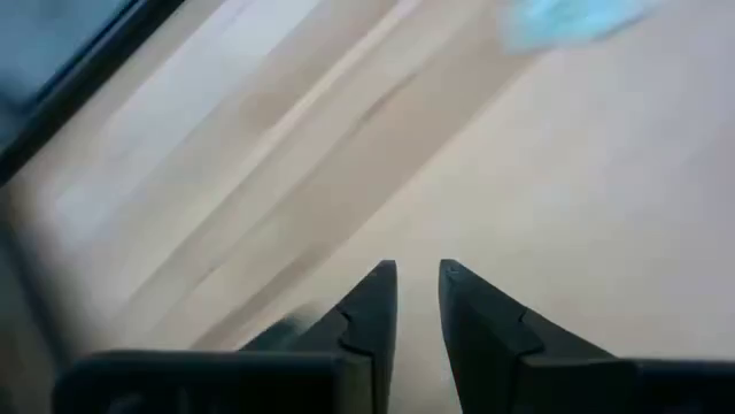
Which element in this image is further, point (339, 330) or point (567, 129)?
point (567, 129)

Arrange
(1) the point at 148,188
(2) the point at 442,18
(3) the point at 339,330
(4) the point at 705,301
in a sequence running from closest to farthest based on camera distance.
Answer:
(3) the point at 339,330, (4) the point at 705,301, (2) the point at 442,18, (1) the point at 148,188

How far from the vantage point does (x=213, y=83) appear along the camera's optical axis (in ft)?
0.894

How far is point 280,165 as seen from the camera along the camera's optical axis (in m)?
0.244

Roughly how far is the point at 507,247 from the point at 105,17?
1.175 feet

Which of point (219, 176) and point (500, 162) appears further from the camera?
point (219, 176)

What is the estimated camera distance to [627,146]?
0.194m

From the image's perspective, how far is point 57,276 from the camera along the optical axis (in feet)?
0.897

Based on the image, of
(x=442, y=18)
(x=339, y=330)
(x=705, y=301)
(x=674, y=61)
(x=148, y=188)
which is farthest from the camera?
(x=148, y=188)

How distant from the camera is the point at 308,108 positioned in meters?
0.247

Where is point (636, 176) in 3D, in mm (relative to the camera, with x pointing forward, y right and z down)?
(190, 137, -18)

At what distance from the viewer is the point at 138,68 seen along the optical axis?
295 mm

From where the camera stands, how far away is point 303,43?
0.851 ft

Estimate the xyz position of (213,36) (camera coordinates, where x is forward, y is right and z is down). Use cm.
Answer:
(28.2, -12.0, -13.4)

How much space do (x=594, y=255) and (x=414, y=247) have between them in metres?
0.092

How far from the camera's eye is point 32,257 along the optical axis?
0.917 feet

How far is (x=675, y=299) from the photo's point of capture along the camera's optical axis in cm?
17.5

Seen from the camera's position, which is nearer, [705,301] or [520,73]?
[705,301]

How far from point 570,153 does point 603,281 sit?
0.069 m

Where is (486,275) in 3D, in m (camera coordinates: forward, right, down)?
(0.199, 0.062, 0.034)

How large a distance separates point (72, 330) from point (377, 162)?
244 millimetres

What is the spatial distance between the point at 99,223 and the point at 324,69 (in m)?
0.201

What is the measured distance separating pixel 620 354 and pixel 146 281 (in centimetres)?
28.4
